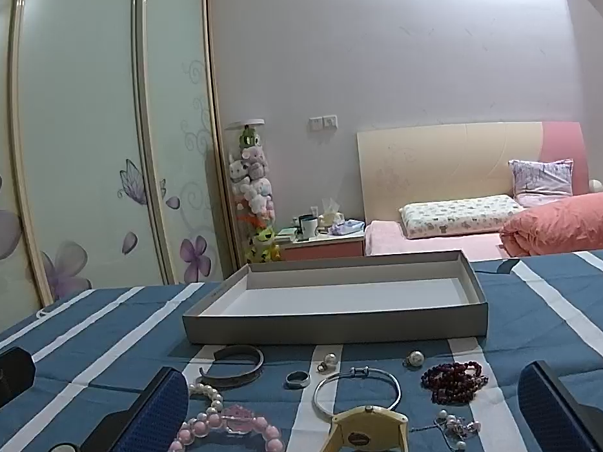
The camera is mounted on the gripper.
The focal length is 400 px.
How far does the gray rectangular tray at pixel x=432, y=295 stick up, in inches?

around 1.4 inches

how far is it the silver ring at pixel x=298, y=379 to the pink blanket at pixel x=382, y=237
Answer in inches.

around 69.7 inches

